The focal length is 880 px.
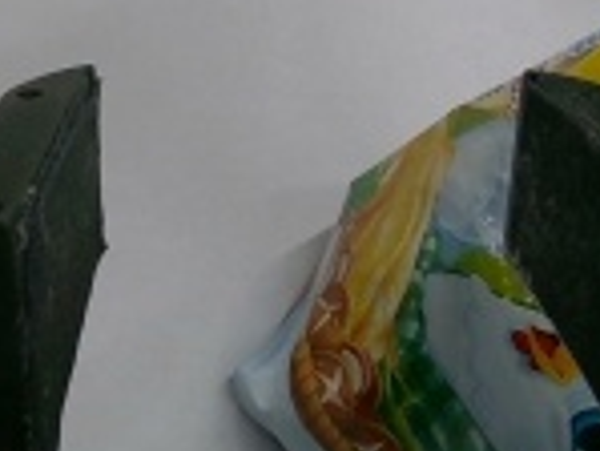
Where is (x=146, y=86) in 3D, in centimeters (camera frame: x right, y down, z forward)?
(-3.9, -3.5, 21.7)

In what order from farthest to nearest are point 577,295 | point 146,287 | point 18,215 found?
point 146,287 > point 577,295 > point 18,215

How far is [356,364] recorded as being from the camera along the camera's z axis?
170 mm

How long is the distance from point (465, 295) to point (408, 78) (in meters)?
0.122

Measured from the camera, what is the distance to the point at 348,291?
6.94 inches

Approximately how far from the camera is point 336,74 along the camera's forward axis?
0.250m

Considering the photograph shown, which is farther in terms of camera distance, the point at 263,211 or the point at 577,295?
the point at 263,211

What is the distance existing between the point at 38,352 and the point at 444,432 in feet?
0.325

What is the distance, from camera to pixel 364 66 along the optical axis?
0.256 m

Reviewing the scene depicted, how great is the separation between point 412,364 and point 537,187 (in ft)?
0.221

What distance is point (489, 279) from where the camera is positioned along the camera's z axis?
6.01 inches

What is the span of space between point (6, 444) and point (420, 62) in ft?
0.695

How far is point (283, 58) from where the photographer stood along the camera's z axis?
0.242 m

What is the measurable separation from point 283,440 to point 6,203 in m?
0.118

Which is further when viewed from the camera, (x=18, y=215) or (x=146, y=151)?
(x=146, y=151)

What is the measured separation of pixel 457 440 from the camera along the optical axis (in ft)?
0.525

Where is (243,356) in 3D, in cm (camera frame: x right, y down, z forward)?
(-1.3, 2.9, 20.4)

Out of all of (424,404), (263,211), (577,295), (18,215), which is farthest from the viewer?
(263,211)

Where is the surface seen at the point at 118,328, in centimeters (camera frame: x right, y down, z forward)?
(-4.0, 2.2, 19.1)

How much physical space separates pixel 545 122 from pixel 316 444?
0.098m

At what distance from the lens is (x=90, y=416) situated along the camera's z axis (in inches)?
7.16

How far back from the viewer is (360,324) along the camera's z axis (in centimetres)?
17.1
